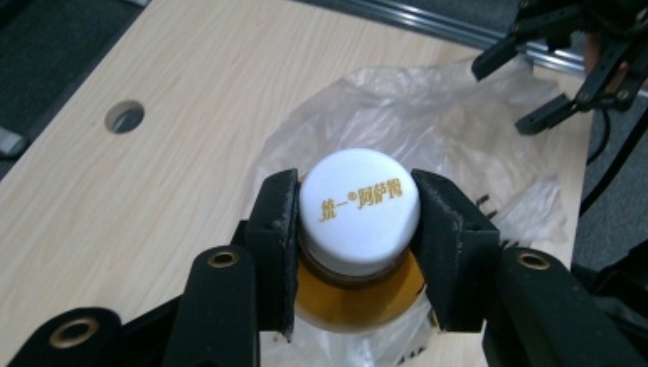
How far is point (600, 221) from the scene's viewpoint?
984 mm

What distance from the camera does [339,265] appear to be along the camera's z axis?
89 mm

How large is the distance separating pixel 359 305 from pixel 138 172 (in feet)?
1.250

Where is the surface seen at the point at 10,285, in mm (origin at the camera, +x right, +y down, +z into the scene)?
(-315, 103, 364)

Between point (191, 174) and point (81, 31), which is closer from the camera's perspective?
point (191, 174)

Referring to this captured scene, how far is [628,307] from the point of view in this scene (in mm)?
495

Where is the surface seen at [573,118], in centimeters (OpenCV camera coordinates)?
(28.2, -7.3, 40.9)

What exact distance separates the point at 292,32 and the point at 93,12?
4.672 ft

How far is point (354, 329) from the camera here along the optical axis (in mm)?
106

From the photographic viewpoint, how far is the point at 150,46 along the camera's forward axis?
1.590 feet

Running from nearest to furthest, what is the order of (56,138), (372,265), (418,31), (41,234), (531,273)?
(531,273), (372,265), (41,234), (56,138), (418,31)

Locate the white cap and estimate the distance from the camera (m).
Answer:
[359, 211], 0.090 m

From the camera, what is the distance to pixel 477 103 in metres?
0.415

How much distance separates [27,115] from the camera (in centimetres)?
126.9

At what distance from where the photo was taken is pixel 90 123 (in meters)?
0.438

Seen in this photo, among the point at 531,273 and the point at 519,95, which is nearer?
the point at 531,273

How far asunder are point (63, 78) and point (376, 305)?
64.34 inches

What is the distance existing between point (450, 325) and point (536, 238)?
28.6cm
